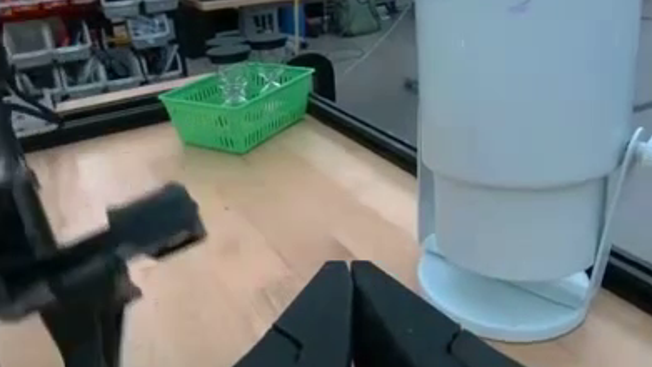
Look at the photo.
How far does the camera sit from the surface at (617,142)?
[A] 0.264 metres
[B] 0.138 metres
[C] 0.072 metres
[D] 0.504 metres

A

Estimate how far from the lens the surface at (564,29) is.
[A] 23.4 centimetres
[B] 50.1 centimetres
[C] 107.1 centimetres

A

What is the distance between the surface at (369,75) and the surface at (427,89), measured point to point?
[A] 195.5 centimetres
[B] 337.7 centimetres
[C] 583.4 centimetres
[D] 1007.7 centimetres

B

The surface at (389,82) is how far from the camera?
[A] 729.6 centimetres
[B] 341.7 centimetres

B

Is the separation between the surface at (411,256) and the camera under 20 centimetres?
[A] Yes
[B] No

B

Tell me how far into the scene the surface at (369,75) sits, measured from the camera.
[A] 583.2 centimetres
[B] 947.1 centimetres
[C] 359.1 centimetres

C

